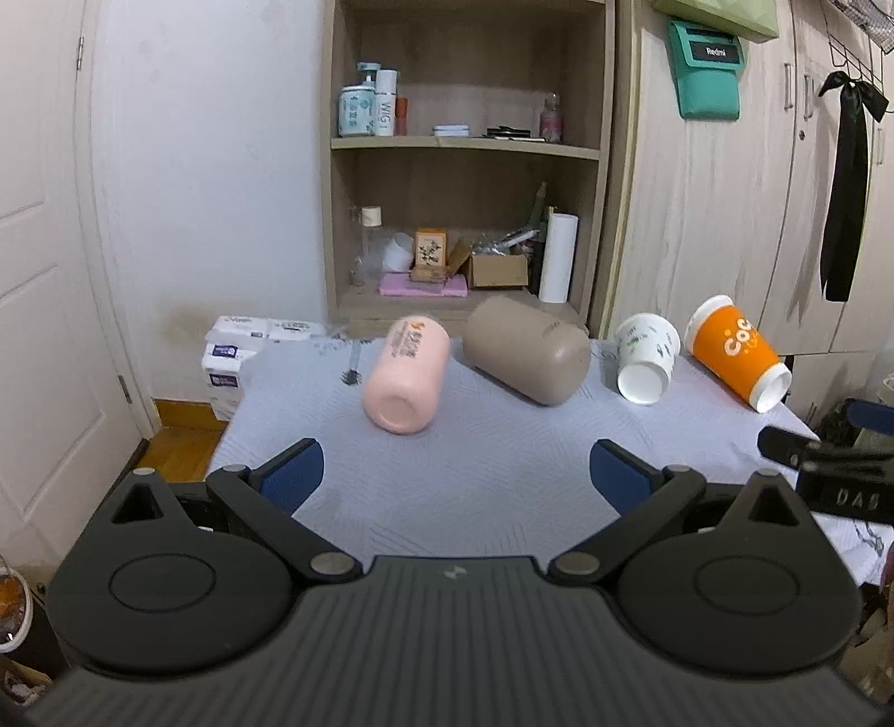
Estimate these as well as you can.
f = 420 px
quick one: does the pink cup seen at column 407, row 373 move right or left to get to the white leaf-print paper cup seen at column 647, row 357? Right.
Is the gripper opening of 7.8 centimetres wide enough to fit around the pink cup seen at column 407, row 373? Yes.
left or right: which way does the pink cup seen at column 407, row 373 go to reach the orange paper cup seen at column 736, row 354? Right.
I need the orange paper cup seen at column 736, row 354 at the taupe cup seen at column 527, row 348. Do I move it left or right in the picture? Left.
